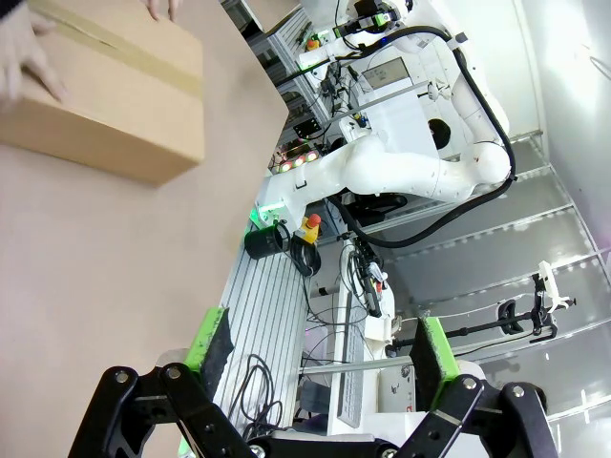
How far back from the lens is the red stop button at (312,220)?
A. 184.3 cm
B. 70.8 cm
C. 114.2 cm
C

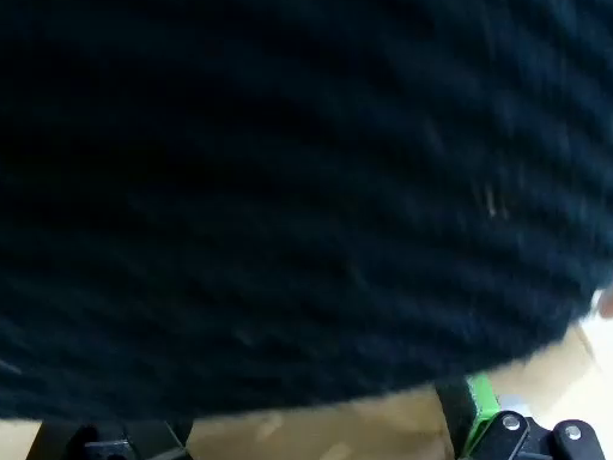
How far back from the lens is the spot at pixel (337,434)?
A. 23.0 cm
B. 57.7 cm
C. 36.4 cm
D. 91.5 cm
A

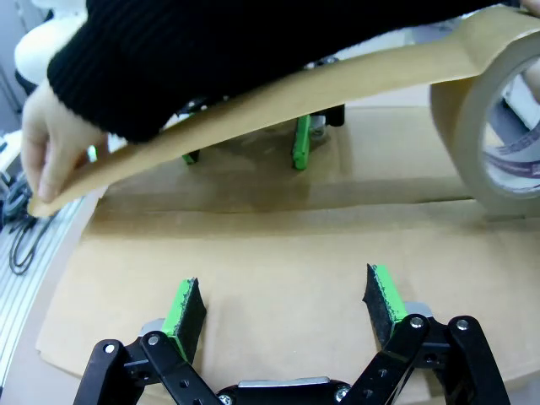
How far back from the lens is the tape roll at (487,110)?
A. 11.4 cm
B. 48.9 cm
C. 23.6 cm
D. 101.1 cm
A

